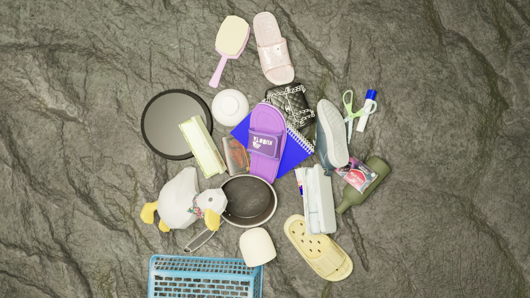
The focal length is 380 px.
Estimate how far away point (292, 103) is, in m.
1.08
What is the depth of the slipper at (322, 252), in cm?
116.6
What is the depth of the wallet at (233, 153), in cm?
118.3
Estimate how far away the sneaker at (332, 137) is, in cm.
115.1
